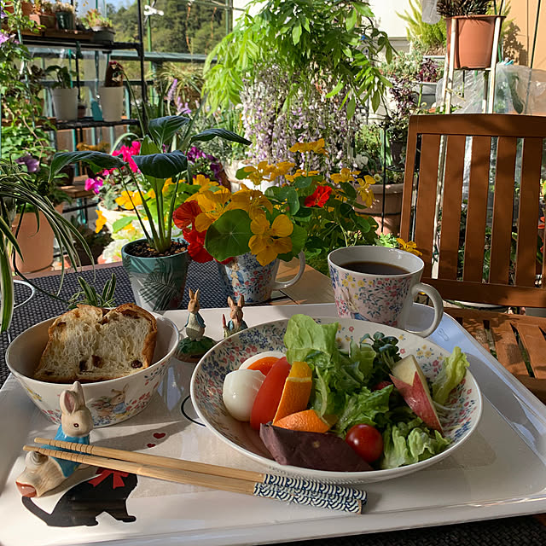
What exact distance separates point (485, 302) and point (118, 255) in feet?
3.88

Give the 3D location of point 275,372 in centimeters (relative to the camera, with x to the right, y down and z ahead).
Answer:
(0, 10, 50)

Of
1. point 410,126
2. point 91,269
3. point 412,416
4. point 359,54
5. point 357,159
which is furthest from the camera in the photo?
point 357,159

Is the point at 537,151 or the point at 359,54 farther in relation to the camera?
the point at 359,54

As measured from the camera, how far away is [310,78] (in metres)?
2.53

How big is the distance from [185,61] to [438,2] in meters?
2.28

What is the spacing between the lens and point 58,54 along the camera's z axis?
3.50m

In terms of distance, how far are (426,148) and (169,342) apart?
92cm

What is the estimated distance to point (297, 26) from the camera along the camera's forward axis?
2.19 meters

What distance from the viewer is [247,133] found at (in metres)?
2.83

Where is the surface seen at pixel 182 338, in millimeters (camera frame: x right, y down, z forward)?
(-130, 94, 739)

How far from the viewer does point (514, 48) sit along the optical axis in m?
3.58

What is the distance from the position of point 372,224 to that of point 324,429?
0.71 metres

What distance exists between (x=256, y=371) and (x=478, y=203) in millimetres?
968

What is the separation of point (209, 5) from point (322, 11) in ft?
7.50

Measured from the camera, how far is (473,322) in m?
1.22

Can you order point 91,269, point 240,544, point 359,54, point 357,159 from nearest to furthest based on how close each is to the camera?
point 240,544
point 91,269
point 359,54
point 357,159

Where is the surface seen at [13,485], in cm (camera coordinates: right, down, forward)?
(-23, 19, 45)

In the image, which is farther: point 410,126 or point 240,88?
point 240,88

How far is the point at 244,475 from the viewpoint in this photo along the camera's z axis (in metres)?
0.45

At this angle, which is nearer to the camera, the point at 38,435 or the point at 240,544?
the point at 240,544

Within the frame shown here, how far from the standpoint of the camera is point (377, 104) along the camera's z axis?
8.09 ft

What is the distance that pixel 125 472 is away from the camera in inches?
18.3
